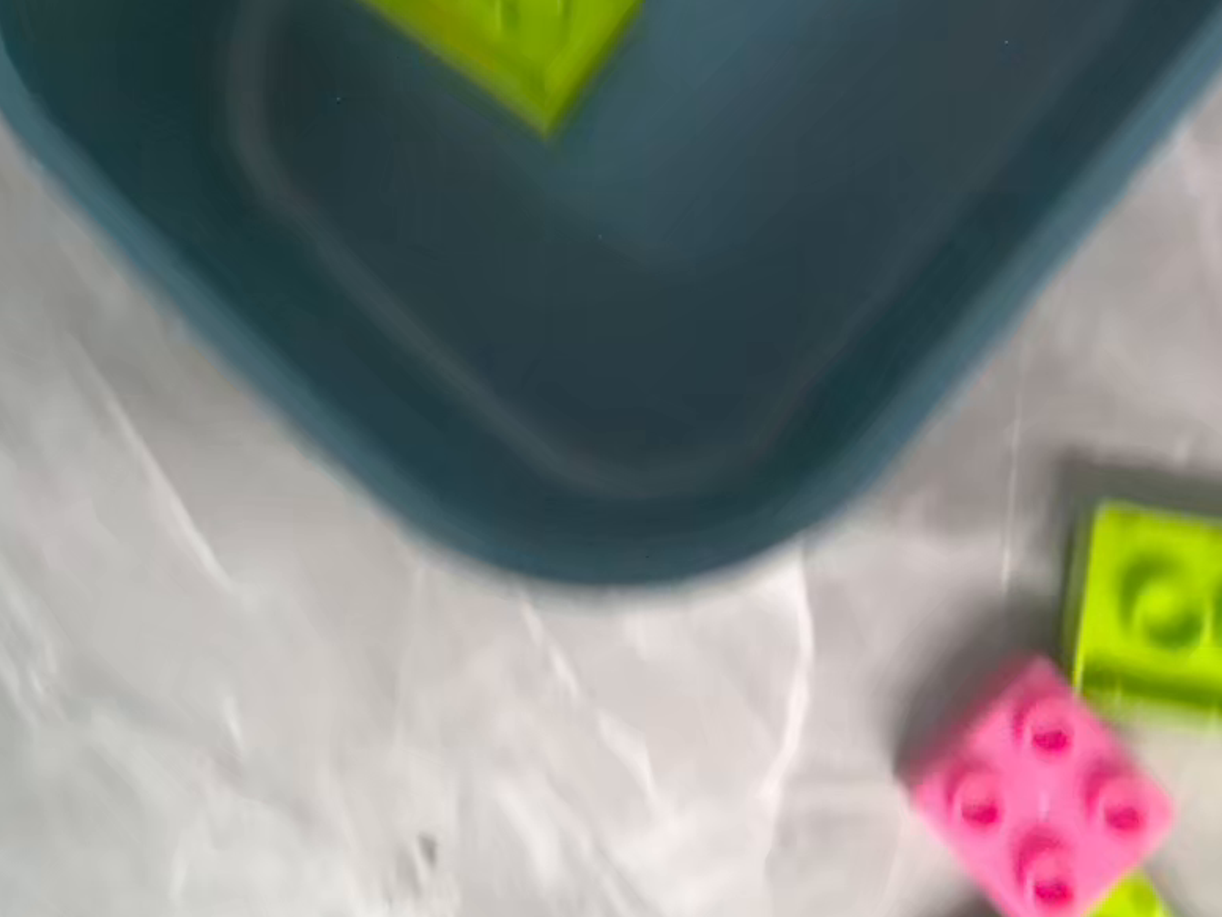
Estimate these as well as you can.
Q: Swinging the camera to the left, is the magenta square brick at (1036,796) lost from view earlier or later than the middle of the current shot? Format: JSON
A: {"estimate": "earlier"}
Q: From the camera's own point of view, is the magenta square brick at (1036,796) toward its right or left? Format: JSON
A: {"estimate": "right"}
